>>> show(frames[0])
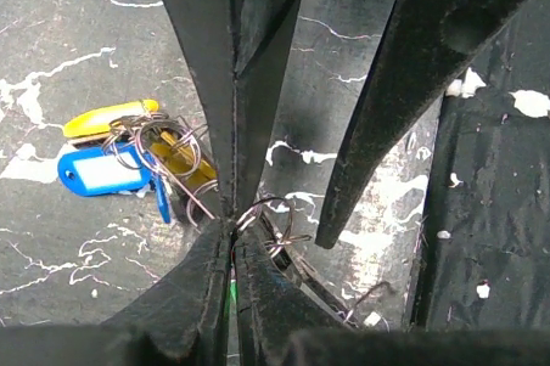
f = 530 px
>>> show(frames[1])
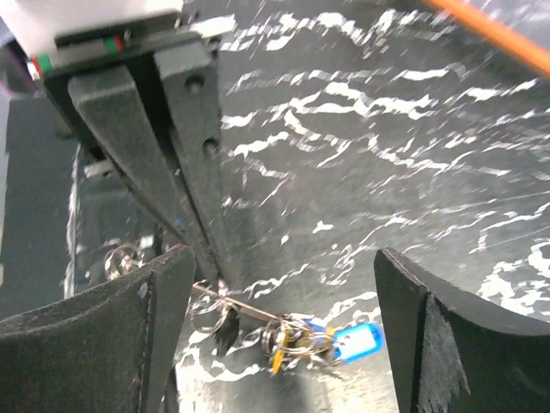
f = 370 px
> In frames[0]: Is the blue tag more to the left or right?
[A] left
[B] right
A
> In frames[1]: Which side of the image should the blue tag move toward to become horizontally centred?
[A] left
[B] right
A
